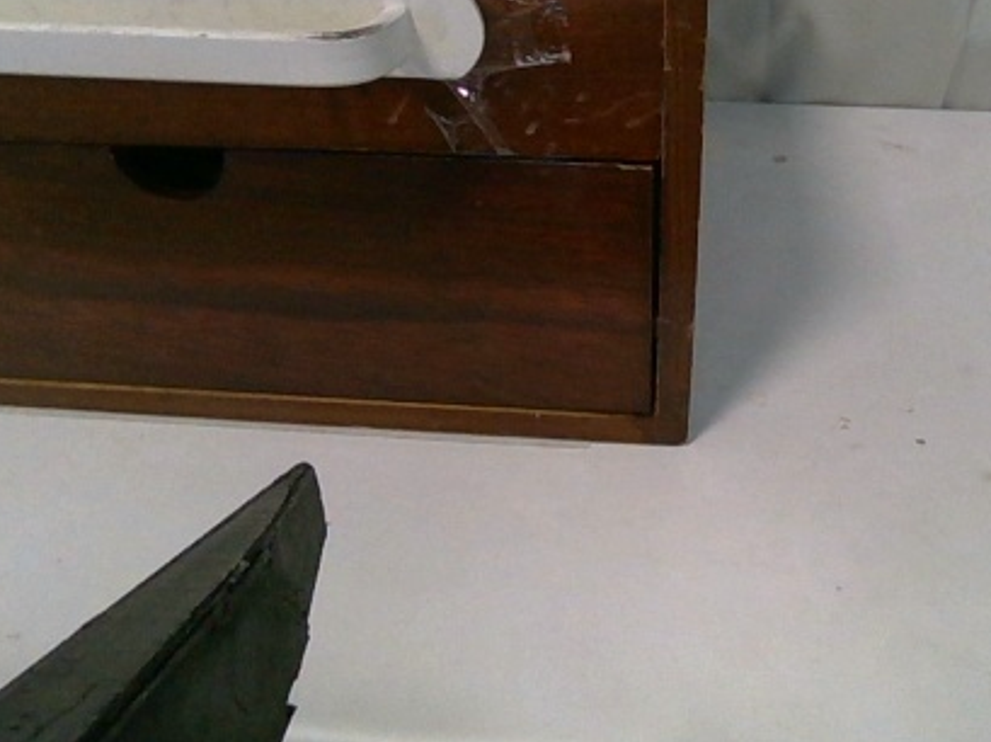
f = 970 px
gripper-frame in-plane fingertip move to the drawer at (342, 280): 10.5cm left / 10.0cm down
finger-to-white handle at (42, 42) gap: 24.4cm
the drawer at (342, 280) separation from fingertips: 25.8cm
